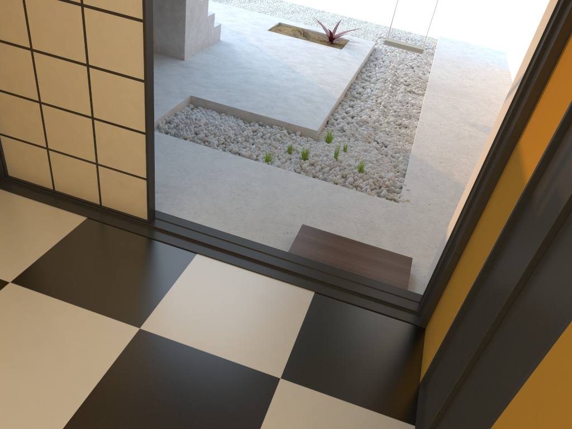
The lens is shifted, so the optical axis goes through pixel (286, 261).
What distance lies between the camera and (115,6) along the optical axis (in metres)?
2.10

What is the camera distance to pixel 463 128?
5.04 metres

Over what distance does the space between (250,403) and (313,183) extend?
2086 mm

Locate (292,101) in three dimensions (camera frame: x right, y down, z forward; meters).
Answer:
(0.06, -1.52, 4.70)

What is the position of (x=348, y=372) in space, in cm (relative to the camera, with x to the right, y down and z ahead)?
(28, 49, 218)

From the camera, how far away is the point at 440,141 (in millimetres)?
4678

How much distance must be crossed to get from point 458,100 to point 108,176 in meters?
4.44

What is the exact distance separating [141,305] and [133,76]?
3.47ft

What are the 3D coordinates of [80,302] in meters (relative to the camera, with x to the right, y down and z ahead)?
(-0.94, 0.19, 2.25)

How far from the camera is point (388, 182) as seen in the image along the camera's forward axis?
388 centimetres

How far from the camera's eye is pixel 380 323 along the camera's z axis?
2.46 metres

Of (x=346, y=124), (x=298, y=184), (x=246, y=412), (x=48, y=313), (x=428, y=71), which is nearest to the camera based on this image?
(x=246, y=412)

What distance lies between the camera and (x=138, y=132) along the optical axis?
2.44 m

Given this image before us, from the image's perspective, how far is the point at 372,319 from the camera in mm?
2466

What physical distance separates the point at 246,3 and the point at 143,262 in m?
6.74

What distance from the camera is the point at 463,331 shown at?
1.82 meters

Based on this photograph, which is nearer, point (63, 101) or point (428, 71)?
point (63, 101)

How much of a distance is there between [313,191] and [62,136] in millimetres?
1707

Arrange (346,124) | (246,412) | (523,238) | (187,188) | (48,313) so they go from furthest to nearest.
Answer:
(346,124), (187,188), (48,313), (246,412), (523,238)

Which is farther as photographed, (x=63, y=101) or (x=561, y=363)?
(x=63, y=101)

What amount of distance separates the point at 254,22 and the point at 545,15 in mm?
5319

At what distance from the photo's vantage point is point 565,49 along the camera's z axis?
1609 mm
